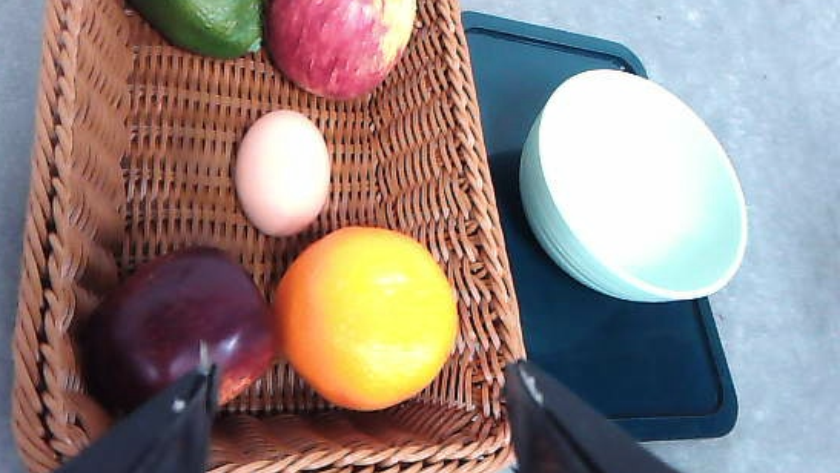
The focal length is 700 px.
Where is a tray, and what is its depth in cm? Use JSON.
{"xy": [647, 363], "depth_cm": 40.9}
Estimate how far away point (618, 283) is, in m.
0.358
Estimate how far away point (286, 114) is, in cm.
32.4
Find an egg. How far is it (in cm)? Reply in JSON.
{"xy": [281, 158], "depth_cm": 31.0}
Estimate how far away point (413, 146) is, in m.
0.361
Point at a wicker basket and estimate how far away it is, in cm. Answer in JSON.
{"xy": [142, 120], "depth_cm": 33.1}
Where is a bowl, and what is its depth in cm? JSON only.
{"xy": [633, 200], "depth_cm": 44.0}
